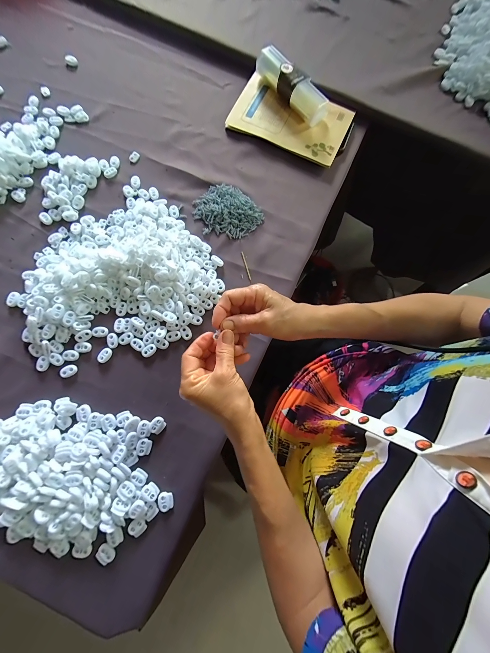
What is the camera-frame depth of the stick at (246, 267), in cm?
39.7
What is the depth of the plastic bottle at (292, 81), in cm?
43.8
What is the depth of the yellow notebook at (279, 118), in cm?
45.0
